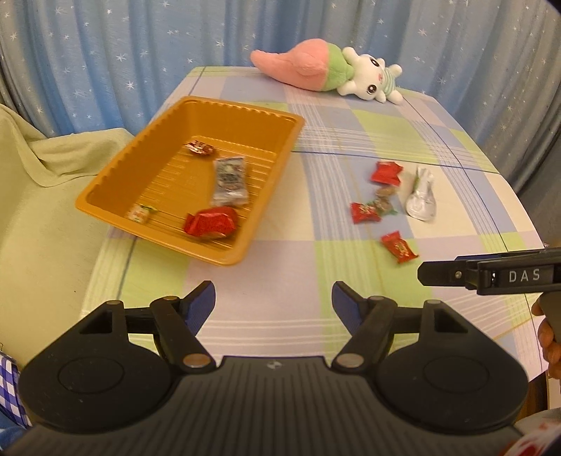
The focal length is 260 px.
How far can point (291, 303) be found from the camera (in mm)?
265

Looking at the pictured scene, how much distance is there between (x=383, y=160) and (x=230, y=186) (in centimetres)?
28.1

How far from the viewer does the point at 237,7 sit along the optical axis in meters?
0.571

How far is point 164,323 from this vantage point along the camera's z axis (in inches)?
3.02

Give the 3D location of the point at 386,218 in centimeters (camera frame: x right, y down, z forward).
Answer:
(16.1, -0.6, 34.9)

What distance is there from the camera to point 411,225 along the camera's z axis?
1.131ft

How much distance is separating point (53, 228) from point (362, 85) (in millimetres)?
1042

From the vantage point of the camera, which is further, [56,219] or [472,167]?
[56,219]

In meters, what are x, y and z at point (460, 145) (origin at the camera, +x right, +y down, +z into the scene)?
(0.475, -0.196, 0.518)

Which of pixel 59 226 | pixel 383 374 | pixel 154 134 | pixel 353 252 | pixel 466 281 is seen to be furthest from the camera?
pixel 59 226

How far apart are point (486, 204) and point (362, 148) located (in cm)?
28.7

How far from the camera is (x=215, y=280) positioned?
0.898ft

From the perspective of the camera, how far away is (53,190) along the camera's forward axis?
76.4 centimetres

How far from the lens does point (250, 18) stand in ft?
1.983

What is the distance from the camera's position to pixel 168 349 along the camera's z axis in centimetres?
6.4

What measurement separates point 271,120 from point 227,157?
9.1cm

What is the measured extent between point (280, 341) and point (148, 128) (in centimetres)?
33.2

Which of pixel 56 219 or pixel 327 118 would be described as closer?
pixel 327 118

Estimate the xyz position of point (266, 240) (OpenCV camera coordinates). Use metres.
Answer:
(-0.009, 0.022, 0.312)

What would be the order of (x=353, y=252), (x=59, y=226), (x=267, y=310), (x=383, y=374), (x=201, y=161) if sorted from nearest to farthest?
(x=383, y=374)
(x=267, y=310)
(x=353, y=252)
(x=201, y=161)
(x=59, y=226)

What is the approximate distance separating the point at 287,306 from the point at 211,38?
779 mm

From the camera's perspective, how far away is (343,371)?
0.184 ft

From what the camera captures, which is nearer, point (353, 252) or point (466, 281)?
point (466, 281)
